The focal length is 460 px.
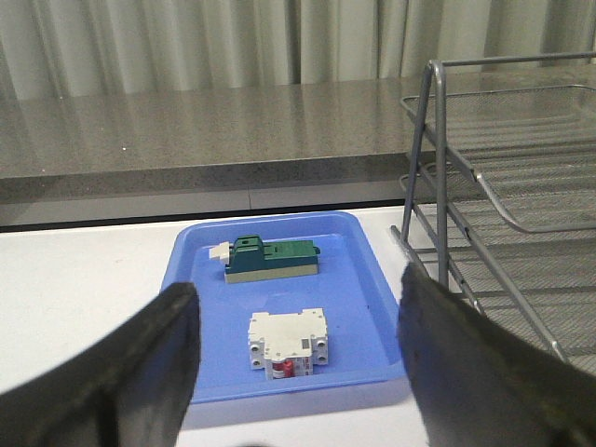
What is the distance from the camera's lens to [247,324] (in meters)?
0.51

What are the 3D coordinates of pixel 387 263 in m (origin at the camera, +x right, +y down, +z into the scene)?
(0.119, 0.081, 0.612)

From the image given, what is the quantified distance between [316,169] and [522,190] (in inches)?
13.81

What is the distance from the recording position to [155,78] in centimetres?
125.8

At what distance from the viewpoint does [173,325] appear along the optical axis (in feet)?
0.31

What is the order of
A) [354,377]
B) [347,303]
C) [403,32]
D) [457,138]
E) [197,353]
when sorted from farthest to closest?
[403,32], [457,138], [347,303], [354,377], [197,353]

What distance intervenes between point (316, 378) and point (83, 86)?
43.87 inches

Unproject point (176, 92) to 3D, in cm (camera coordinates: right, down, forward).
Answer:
(-32.7, -29.4, 122.4)

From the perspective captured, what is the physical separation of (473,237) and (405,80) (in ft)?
2.95

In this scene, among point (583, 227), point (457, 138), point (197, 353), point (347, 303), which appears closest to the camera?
point (197, 353)

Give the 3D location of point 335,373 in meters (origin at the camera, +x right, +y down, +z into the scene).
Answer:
(0.032, 0.150, 0.403)

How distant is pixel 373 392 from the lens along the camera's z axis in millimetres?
415

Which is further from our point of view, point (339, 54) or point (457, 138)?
point (339, 54)

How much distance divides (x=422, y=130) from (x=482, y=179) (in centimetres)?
16.2

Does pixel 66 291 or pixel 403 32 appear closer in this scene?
pixel 66 291

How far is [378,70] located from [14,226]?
94.5cm

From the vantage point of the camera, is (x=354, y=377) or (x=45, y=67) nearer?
(x=354, y=377)

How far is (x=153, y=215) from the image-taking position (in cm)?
75.6

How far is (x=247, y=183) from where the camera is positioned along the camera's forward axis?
736mm

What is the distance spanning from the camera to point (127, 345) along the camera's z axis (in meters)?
0.08

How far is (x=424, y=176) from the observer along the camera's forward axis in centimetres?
54.2

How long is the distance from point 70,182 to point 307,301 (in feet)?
1.42

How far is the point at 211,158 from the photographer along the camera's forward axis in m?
0.74
